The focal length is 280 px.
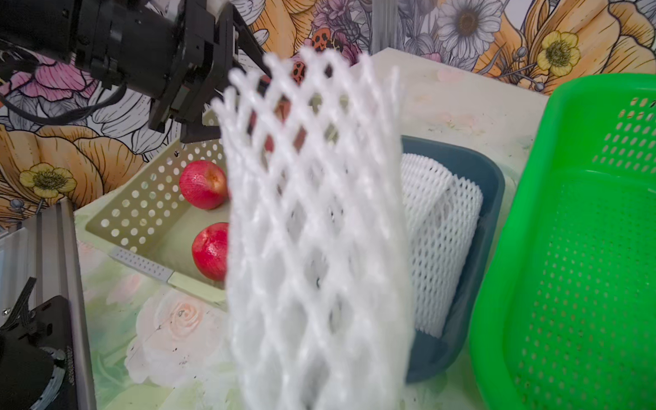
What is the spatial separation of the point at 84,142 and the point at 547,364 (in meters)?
0.649

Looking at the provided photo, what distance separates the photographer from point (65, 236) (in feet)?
1.325

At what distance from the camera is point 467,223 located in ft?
0.869

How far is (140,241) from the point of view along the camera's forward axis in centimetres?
34.6

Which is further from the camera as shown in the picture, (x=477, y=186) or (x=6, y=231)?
(x=6, y=231)

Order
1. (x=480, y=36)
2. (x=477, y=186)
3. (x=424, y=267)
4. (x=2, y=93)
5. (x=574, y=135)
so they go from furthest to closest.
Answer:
1. (x=480, y=36)
2. (x=2, y=93)
3. (x=574, y=135)
4. (x=477, y=186)
5. (x=424, y=267)

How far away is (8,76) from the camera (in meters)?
0.372

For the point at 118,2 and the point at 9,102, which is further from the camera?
the point at 9,102

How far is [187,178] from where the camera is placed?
363 mm

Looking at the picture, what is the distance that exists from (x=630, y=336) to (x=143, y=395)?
0.422 meters

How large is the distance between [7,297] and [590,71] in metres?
0.872

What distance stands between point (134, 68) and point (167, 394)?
257mm

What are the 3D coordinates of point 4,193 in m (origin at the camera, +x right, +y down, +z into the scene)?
(-0.493, -0.016, 0.417)

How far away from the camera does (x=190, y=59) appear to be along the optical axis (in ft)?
0.652

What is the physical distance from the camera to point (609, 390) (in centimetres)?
20.9

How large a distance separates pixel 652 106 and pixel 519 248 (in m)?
0.256

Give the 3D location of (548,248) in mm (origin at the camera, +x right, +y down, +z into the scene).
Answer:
(222, 41, 290)

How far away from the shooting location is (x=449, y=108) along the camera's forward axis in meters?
0.484

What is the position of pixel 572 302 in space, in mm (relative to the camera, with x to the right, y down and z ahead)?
(217, 81, 254)

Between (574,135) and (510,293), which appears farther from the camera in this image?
(574,135)

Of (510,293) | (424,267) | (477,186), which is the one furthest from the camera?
(477,186)

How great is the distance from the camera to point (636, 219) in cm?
30.1

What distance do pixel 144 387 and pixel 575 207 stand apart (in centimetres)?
47.3
